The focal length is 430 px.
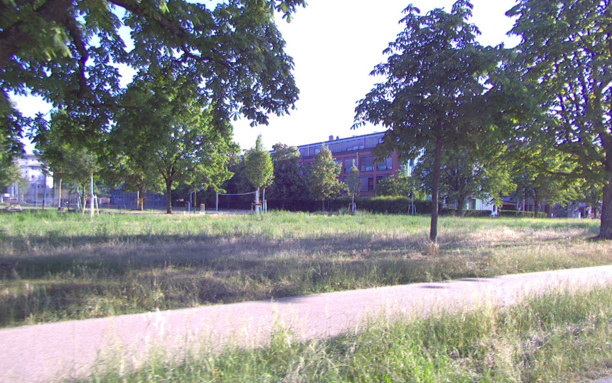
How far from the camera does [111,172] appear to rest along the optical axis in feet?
136

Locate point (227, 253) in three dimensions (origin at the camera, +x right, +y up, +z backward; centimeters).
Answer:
(-147, -113, -791)

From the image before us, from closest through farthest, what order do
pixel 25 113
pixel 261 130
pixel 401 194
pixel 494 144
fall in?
pixel 25 113 → pixel 494 144 → pixel 261 130 → pixel 401 194

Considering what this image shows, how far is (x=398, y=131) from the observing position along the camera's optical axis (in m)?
10.2

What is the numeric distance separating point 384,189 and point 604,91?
46756 mm

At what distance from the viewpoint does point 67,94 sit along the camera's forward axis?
931 cm

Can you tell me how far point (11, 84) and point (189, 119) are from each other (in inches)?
852

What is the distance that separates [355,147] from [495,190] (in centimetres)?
2613

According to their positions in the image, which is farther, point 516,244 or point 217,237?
point 516,244

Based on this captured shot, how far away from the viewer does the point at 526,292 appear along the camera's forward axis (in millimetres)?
5760

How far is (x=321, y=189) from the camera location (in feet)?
178

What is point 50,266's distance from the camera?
577cm

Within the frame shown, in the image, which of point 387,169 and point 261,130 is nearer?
point 261,130

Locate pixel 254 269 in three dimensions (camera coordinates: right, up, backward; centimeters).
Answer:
(-86, -124, -702)

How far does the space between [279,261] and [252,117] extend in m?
3.08

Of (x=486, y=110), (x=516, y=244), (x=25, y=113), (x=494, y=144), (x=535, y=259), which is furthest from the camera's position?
(x=494, y=144)

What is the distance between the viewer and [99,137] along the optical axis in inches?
405

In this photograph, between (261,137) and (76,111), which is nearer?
(76,111)

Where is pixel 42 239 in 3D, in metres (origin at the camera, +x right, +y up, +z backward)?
(-6.03, -1.06, -9.24)

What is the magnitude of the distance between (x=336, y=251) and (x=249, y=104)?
359 centimetres

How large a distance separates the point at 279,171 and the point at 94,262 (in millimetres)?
56626

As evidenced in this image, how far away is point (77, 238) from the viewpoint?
10.3 m

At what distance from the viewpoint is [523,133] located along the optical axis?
16.2 m
